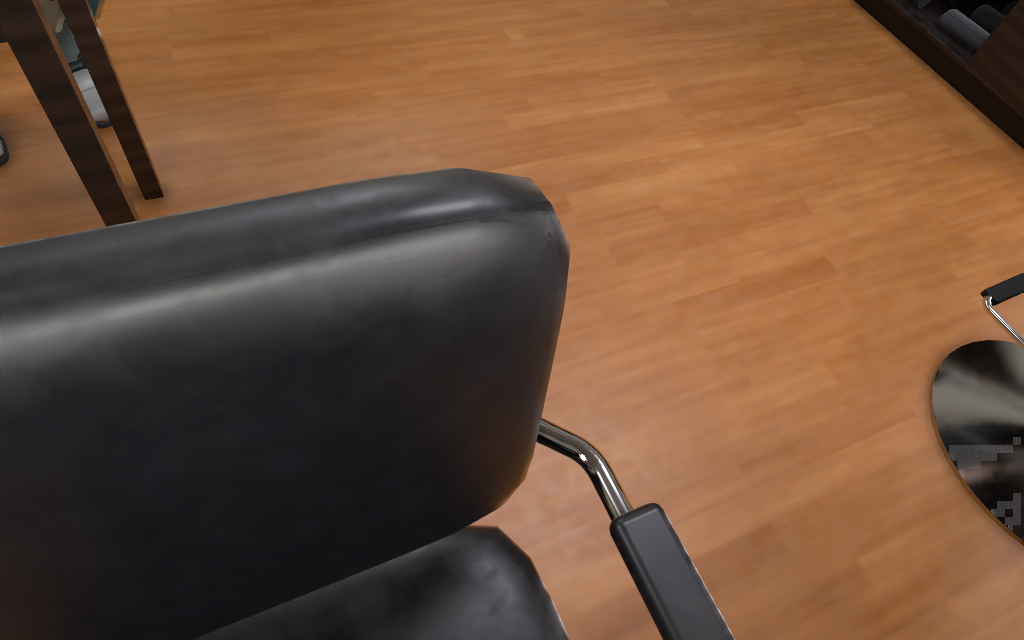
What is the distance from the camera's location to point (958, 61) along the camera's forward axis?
2224mm

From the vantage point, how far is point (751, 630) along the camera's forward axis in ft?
3.766

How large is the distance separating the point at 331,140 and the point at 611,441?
1039mm

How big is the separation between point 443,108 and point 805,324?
1117 millimetres

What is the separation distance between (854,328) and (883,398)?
0.631ft

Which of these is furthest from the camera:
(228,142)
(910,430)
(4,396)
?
(228,142)

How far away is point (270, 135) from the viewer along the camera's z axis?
1.636 metres

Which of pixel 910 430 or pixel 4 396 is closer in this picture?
pixel 4 396

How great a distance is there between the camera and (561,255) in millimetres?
381

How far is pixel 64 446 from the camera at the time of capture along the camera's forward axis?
0.299m

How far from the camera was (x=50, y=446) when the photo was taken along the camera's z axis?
0.295 meters

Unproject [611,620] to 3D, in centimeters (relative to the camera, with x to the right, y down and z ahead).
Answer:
(17.3, 52.4, 112.0)

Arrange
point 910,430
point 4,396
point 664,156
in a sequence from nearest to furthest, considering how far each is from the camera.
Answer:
1. point 4,396
2. point 910,430
3. point 664,156

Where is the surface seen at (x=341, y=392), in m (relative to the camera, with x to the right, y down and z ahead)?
(-0.095, 0.040, 0.357)

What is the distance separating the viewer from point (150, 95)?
164.7 centimetres

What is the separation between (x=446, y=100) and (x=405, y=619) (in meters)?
1.518

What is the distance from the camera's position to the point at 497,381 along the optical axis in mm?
424

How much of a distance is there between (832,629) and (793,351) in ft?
1.987

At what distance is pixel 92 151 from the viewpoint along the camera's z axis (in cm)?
83.7

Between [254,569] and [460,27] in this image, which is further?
[460,27]

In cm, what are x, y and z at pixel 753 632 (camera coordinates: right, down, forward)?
(43.1, 55.8, 114.7)

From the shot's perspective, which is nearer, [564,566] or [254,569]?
[254,569]

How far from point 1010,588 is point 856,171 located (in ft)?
3.908
